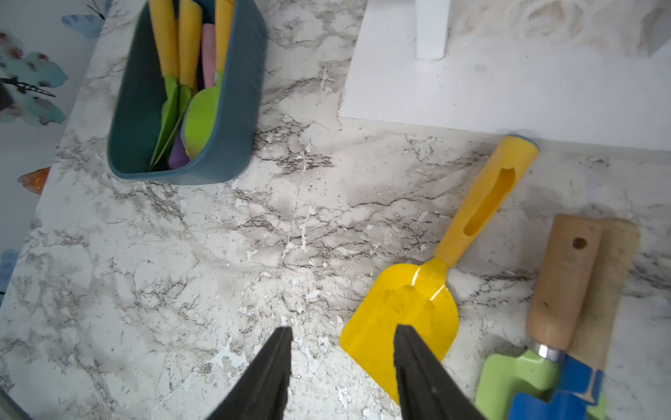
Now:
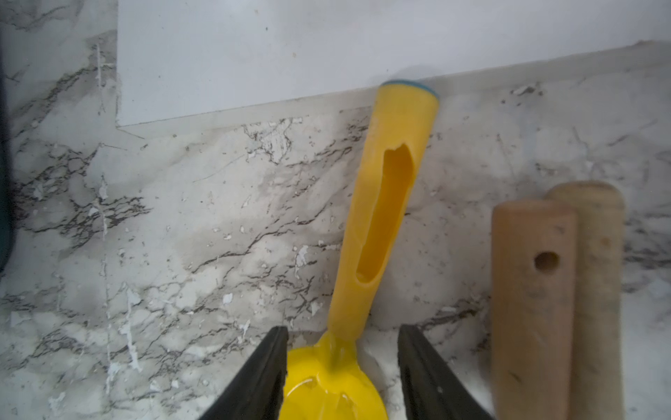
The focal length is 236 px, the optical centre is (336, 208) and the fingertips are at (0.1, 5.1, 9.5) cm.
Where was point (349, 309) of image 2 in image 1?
[453, 246]
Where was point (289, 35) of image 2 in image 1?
[454, 94]
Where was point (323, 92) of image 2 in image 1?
[468, 129]
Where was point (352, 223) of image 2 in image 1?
[469, 201]
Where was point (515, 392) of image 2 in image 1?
[543, 312]
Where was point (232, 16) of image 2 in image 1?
[421, 74]
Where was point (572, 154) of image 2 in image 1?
[620, 206]
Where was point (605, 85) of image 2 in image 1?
[655, 171]
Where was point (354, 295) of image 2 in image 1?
[458, 241]
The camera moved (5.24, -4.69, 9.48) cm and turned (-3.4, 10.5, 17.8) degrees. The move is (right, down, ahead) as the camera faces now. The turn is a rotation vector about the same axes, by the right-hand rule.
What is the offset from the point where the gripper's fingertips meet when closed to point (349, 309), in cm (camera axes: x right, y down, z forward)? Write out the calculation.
In image 1: (453, 246)
Lens distortion: small
Without the rotation = (453, 246) rotated by (3.4, -10.5, -17.8) degrees = (407, 201)
Parallax in y = 201 − 309 = -108 px
Pixels from centre = 201 − 208 = -7 px
Depth = (focal length × move down − pixels from centre × move ahead) / parallax = (236 × (-4.69) − (-7) × 9.48) / (-108) = (-1106.84 − (-66.36)) / (-108) = -1040.48 / (-108) = 9.6 cm
Right of the camera ≈ 0.5 cm
Down from the camera ≈ 3.8 cm
From the fingertips = (right, down, depth) − fingertips = (0.5, 3.8, 9.6) − (0.1, 5.1, 9.5) = (0.4, -1.3, 0.1) cm
Would closing now pinch that exact spot? maybe
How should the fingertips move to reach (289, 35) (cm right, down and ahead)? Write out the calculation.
In image 1: (454, 94)
Lens distortion: small
Without the rotation = (454, 94) rotated by (3.4, -10.5, -17.8) degrees = (367, 60)
Parallax in x = 367 − 289 = 78 px
Pixels from centre = 367 − 336 = 31 px
Depth = (focal length × move right − pixels from centre × move ahead) / parallax = (236 × 5.24 − 31 × 9.48) / 78 = (1236.64 − 293.88) / 78 = 942.76 / 78 = 12.1 cm
Right of the camera ≈ -2.4 cm
Down from the camera ≈ -8.3 cm
From the fingertips = (right, down, depth) − fingertips = (-2.4, -8.3, 12.1) − (0.1, 5.1, 9.5) = (-2.5, -13.4, 2.6) cm
Would closing now pinch that exact spot? no
